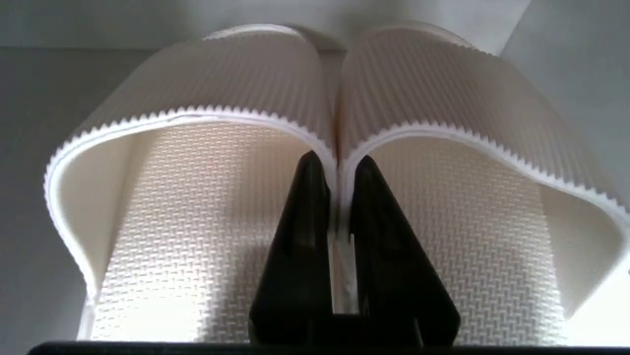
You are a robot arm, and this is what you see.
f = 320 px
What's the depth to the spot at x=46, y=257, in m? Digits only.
0.190
